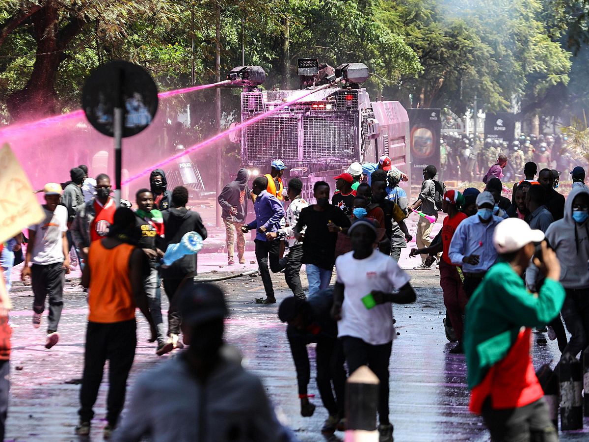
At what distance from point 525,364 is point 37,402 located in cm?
722

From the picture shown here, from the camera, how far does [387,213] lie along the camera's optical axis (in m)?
26.1

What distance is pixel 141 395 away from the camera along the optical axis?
6775mm

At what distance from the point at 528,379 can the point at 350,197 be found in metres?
17.9

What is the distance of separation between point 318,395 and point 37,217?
5.28 m

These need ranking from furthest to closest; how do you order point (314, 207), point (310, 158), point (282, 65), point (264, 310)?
point (282, 65)
point (310, 158)
point (264, 310)
point (314, 207)

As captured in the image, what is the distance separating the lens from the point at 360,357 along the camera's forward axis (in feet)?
44.1

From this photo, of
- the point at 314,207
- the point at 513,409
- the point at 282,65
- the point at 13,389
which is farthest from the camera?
the point at 282,65

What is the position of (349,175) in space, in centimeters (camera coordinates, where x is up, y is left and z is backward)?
(58, -70, -2806)

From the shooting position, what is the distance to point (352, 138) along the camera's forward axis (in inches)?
1832

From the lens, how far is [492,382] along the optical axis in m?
10.1

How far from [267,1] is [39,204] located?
41.9 meters

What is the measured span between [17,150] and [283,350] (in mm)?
39760

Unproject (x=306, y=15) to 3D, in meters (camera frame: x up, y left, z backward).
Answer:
(7.25, -0.41, -77.75)

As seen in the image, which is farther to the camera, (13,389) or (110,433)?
(13,389)

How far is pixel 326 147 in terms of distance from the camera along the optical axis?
4690 centimetres

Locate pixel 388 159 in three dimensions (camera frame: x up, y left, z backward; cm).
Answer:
(101, -155, -3653)

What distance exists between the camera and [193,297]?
685 cm

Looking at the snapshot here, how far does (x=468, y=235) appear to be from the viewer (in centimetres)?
1965

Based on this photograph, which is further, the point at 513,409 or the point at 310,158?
the point at 310,158

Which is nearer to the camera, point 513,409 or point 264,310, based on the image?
point 513,409

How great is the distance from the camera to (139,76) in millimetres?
15160

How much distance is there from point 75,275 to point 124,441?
2903cm
